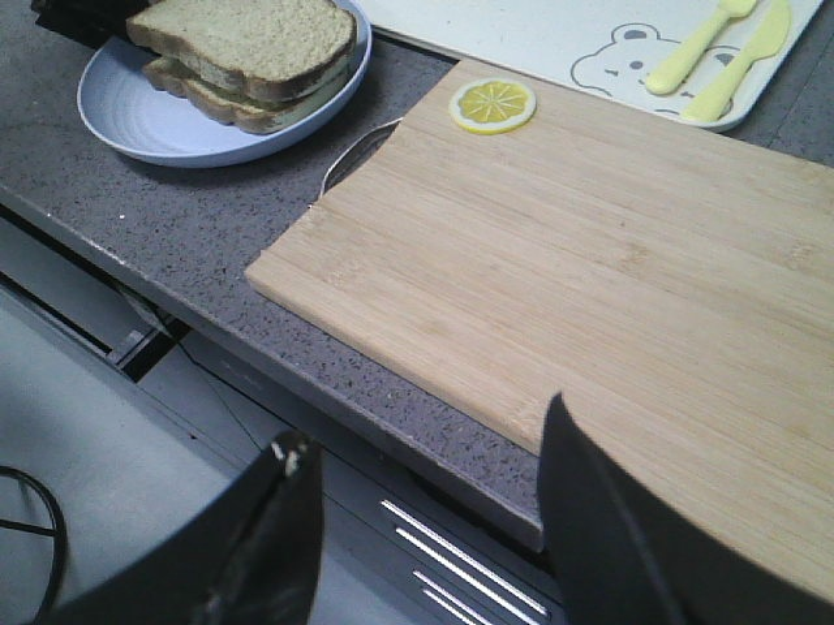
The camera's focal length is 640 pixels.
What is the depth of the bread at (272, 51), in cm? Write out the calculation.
Real span ≈ 14.3 cm
Edge pixels: (155, 51), (352, 51)
Span in pixels = 352 - 155 = 197 px
Distance = focal length · real span / span in pixels = 640 · 14.3 / 197 = 46.5 cm
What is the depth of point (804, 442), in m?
0.280
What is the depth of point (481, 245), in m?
0.368
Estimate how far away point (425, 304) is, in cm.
34.9
